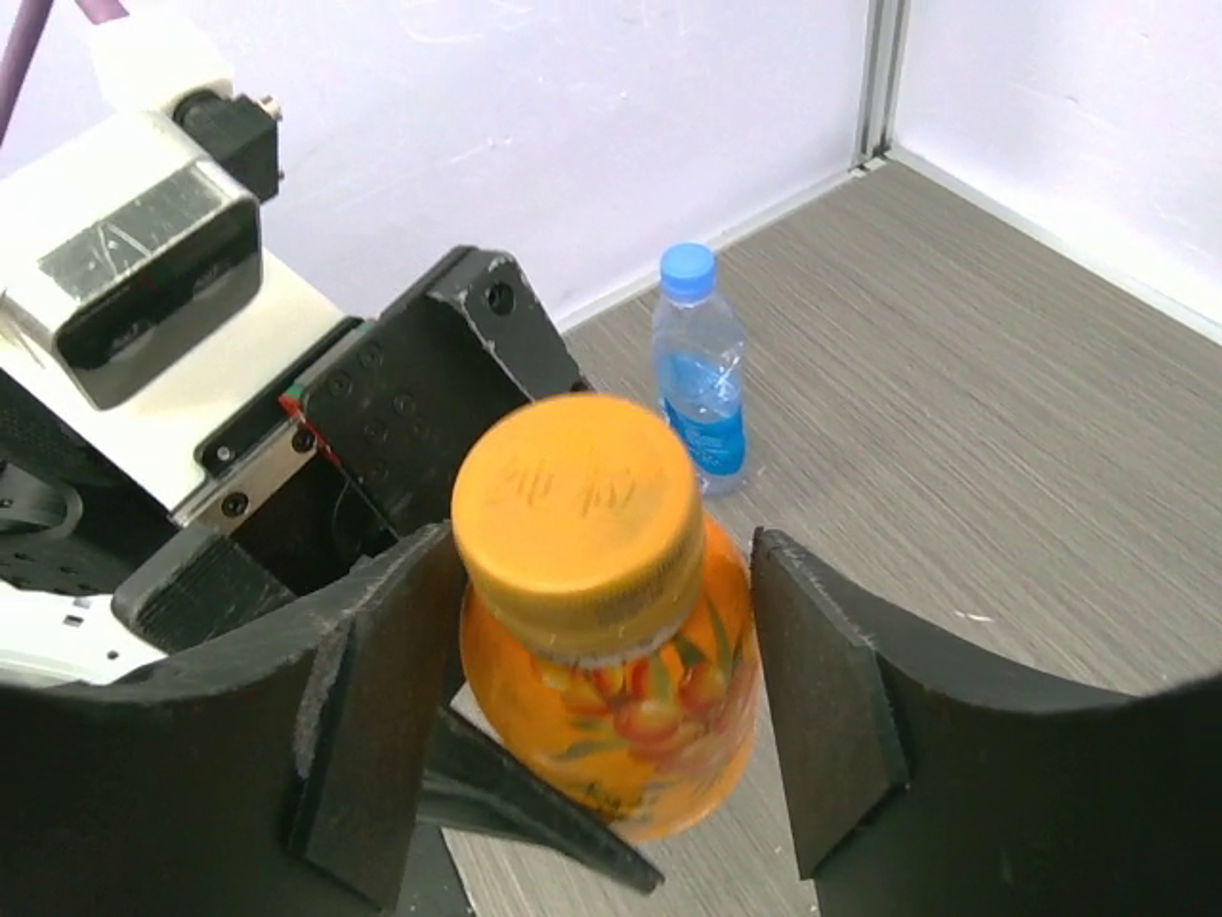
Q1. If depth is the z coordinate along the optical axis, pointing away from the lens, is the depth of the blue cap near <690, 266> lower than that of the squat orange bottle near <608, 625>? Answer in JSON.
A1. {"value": "no"}

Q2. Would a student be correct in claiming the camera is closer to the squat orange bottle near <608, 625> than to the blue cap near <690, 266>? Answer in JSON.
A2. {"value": "yes"}

